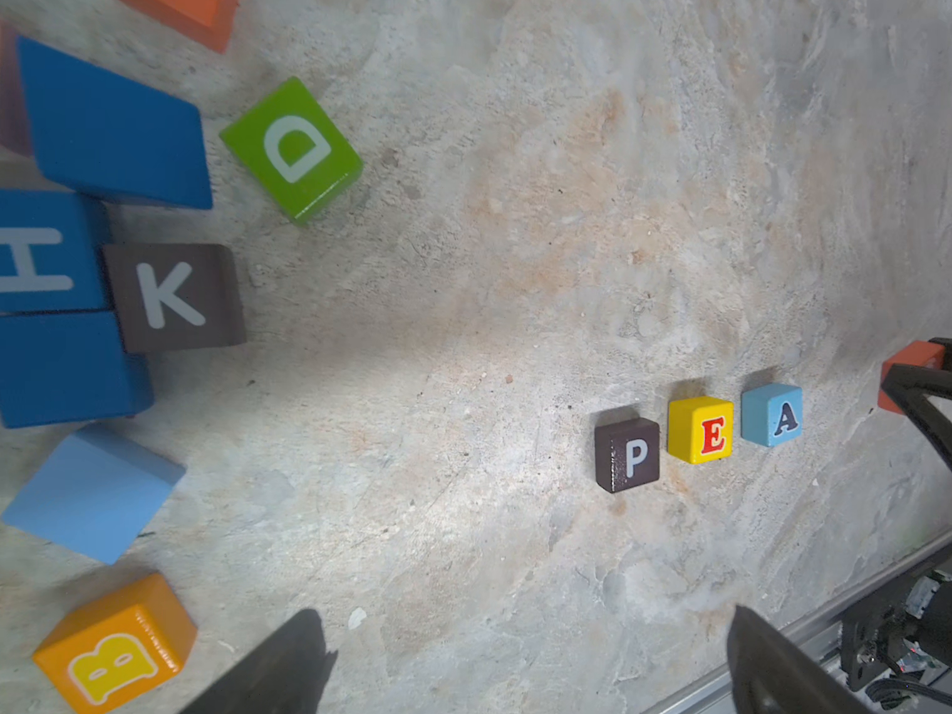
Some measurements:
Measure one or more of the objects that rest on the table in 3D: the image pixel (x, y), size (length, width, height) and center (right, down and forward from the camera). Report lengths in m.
- yellow letter block: [701, 429], [0.030, 0.030, 0.019], [0.119, 0.035, 0.213] m

